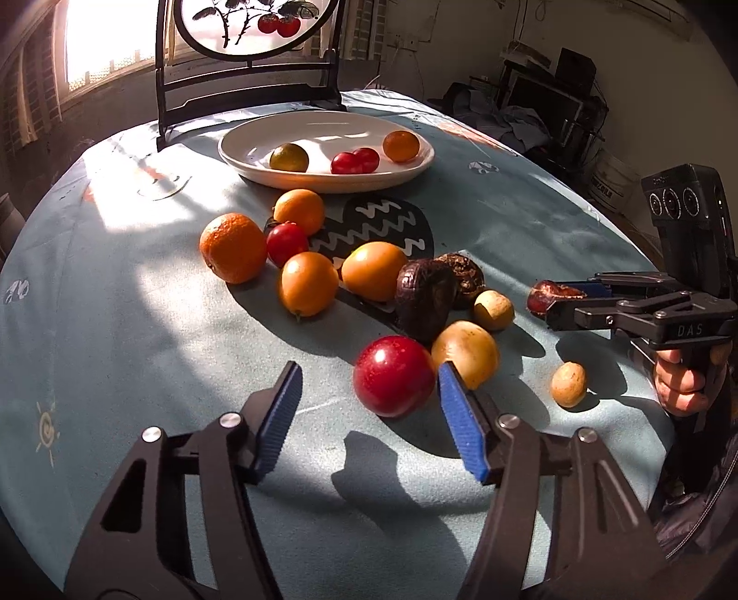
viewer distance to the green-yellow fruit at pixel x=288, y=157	9.2 in
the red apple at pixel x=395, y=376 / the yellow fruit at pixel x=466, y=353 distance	1.5 in
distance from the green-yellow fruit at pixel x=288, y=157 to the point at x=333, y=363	7.5 in
